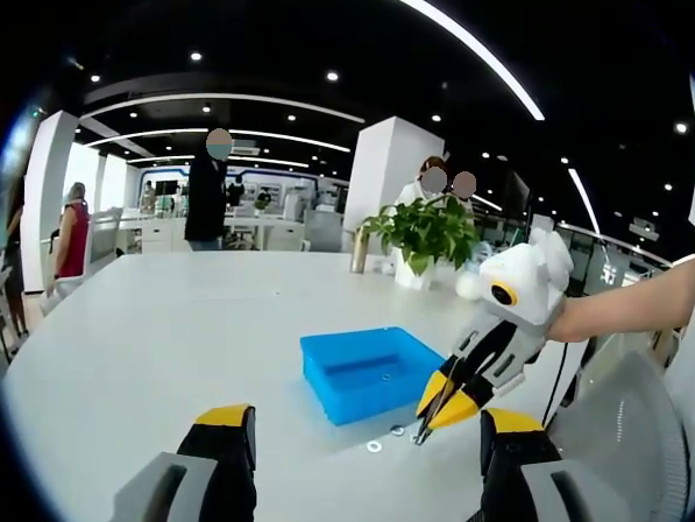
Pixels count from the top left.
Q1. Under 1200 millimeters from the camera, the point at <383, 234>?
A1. Yes.

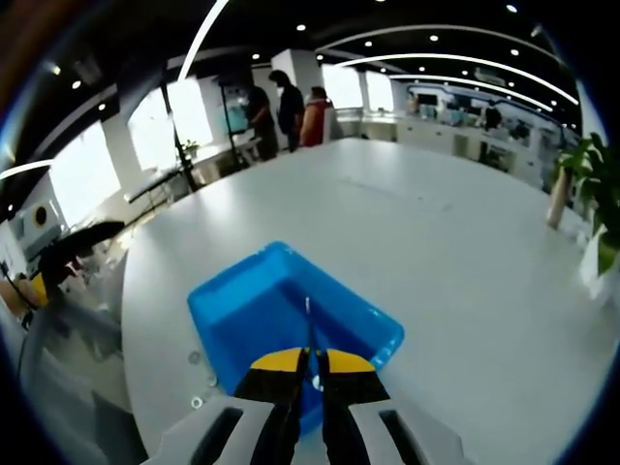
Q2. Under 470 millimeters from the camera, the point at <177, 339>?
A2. Yes.

